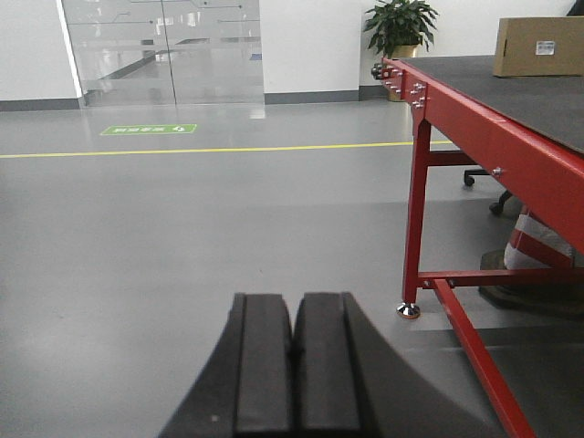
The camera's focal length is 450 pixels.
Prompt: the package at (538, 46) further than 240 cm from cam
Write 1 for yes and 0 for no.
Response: 0

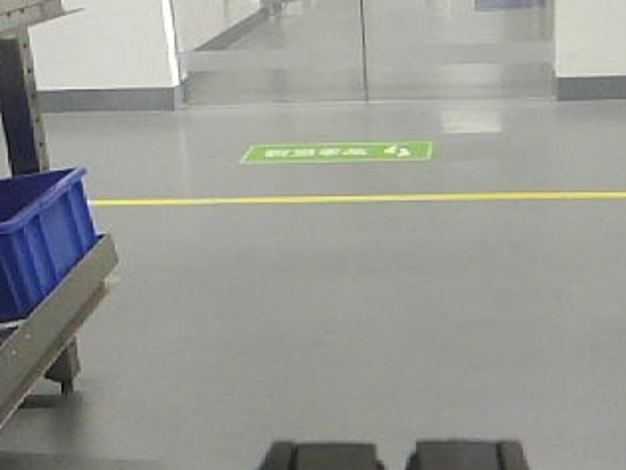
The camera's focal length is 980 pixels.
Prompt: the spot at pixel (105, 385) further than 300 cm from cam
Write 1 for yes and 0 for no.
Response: 0

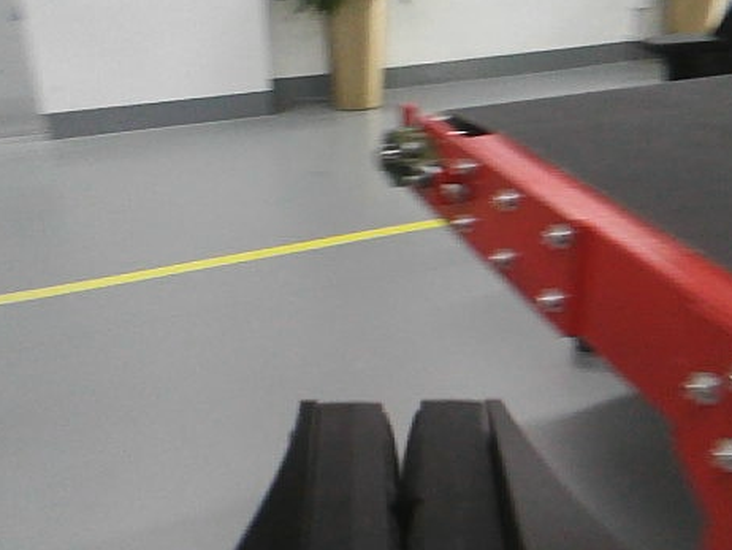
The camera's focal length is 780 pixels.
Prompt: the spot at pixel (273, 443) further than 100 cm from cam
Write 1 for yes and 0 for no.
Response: 1

